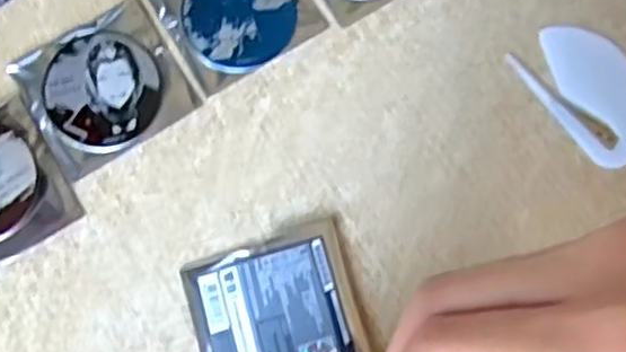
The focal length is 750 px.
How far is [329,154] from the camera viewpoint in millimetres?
352

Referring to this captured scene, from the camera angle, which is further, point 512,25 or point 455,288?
point 512,25

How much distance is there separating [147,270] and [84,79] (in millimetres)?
95

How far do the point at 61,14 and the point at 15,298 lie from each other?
5.48 inches

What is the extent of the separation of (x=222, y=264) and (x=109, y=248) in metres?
0.053

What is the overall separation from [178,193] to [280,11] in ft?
0.329

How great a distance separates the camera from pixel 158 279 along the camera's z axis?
340 mm

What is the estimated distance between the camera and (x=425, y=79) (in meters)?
0.360

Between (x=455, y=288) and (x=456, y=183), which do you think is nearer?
(x=455, y=288)

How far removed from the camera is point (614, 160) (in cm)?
34.5

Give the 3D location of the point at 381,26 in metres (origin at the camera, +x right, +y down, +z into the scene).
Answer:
(0.034, -0.074, 0.368)

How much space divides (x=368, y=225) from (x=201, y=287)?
0.079 m

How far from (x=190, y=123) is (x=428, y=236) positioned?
4.83 inches

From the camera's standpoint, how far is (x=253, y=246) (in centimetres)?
34.0

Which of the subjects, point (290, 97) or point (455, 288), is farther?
point (290, 97)

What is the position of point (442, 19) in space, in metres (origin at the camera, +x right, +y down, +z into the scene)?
(0.064, -0.077, 0.367)

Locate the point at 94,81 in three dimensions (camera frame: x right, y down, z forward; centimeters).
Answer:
(-10.4, -4.5, 35.4)

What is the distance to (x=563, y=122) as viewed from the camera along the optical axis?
0.350 metres

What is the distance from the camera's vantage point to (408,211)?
344 millimetres

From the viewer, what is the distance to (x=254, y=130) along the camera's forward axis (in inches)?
13.99

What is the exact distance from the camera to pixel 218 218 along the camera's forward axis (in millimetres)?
345
